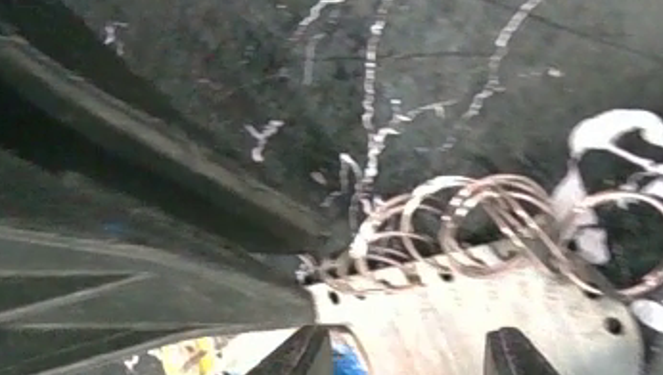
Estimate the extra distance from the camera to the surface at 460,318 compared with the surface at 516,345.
~5.9 centimetres

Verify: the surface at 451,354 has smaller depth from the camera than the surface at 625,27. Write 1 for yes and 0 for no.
0

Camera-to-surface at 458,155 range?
~17.9 centimetres

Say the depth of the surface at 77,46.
~16.8 centimetres

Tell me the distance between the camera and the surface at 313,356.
~13.0 centimetres

